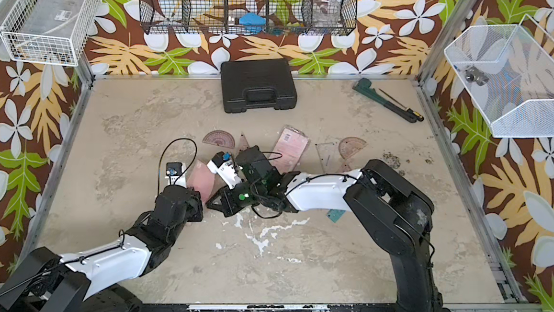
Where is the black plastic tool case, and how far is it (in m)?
(245, 83), 1.171 m
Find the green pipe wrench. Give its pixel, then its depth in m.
(363, 85), 1.195 m
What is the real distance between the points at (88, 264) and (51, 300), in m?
0.069
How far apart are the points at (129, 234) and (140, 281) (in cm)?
24.1
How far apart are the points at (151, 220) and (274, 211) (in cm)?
25.4
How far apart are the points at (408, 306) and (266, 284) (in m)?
0.309
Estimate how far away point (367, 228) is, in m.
0.554
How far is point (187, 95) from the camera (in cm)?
118.4
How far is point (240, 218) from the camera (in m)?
0.913
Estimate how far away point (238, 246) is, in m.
0.870
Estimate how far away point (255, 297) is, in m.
0.800
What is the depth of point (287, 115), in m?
1.131
